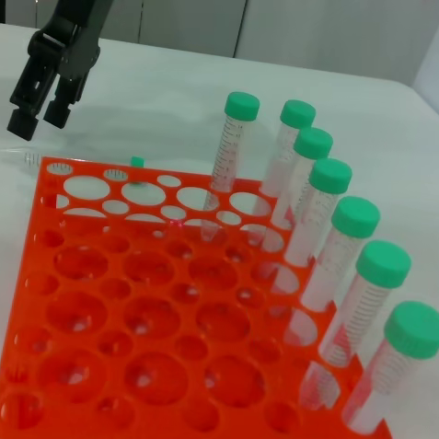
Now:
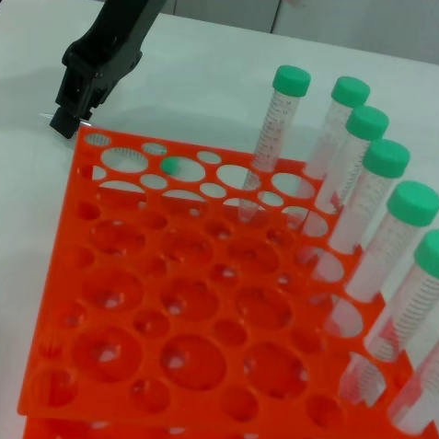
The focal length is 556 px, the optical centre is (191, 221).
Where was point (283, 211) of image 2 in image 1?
[241, 228]
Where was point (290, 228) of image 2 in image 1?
[250, 245]
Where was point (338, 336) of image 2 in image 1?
[294, 345]
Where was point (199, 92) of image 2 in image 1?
[160, 117]
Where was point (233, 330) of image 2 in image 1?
[195, 346]
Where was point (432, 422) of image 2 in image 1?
[382, 420]
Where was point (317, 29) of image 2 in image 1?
[277, 49]
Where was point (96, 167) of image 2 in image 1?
[59, 196]
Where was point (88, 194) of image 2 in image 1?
[52, 222]
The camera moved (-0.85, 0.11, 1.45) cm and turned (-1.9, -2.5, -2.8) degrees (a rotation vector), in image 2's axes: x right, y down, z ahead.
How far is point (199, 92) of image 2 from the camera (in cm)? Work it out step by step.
Same point in image 1: (160, 117)
Lens distortion: small
With the camera's turn undone = (160, 117) rotated by (1.9, 2.5, 2.8) degrees = (190, 97)
Parallax in x = 190 − 199 = -9 px, too small to triangulate
Depth ≈ 57.9 cm
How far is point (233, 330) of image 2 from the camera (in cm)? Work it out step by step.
Same point in image 1: (195, 346)
Lens distortion: small
With the camera's turn undone = (195, 346) rotated by (1.9, 2.5, 2.8) degrees = (214, 328)
Parallax in x = 214 − 233 = -19 px
Pixels from centre = 214 − 191 = 23 px
Depth = (focal length × move right − pixels from centre × move ahead) / parallax = (556 × (-0.85) − 23 × 1.45) / (-19) = (-472.6 − 33.35) / (-19) = -505.95 / (-19) = 26.6 cm
